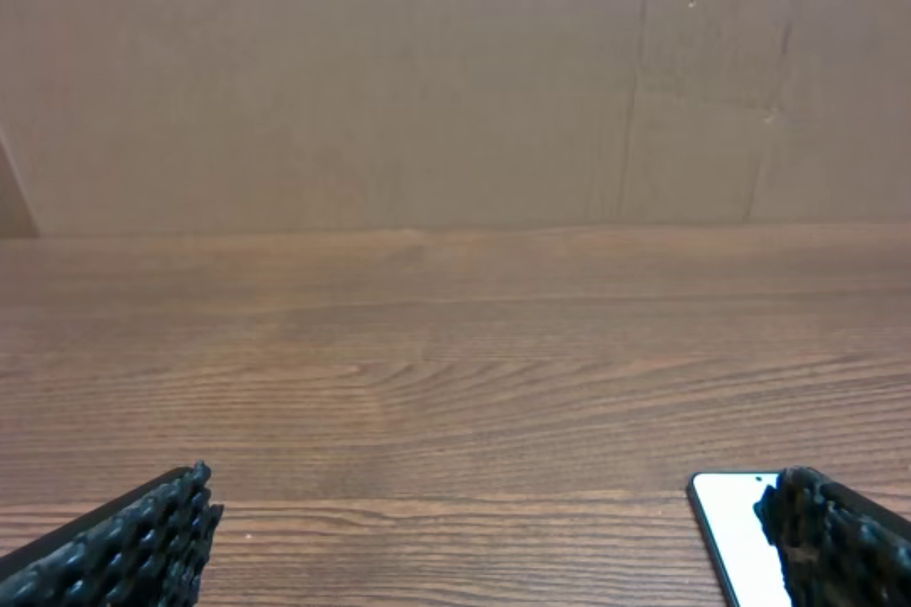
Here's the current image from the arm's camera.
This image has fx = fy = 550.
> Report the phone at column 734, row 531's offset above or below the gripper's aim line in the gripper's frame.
15.1 centimetres down relative to the gripper axis.
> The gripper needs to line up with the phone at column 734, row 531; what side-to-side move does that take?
Around 13.2 centimetres to the right.
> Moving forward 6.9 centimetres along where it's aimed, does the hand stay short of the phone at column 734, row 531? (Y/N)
Y.
